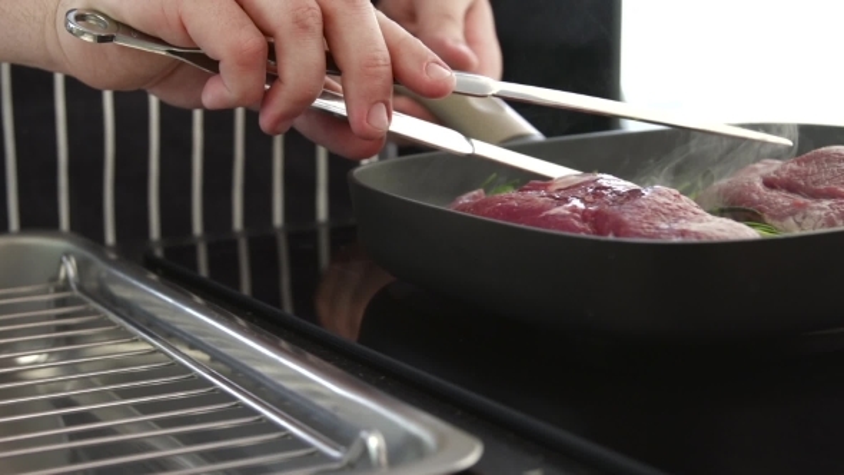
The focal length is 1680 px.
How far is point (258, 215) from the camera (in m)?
1.14
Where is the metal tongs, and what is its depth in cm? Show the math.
Location: (408, 123)
Edge pixels: (65, 26), (786, 140)
Size in pixels = √((786 − 65)² + (140 − 26)²) = 730 px
Actual size ≈ 31.3 cm
Depth = focal length × actual size ÷ size in pixels = 1680 × 31.3 ÷ 730 = 72.0 cm
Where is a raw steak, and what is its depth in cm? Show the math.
Location: (602, 211)
Edge pixels: (459, 196), (757, 233)
Size in pixels = √((757 − 459)² + (233 − 196)²) = 300 px
Actual size ≈ 11.5 cm
Depth = focal length × actual size ÷ size in pixels = 1680 × 11.5 ÷ 300 = 64.4 cm
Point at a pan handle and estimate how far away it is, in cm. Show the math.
Location: (479, 118)
Edge pixels: (395, 90), (544, 136)
Size in pixels = √((544 − 395)² + (136 − 90)²) = 156 px
Actual size ≈ 8.2 cm
Depth = focal length × actual size ÷ size in pixels = 1680 × 8.2 ÷ 156 = 88.3 cm
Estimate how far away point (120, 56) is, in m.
0.81
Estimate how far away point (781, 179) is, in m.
0.71
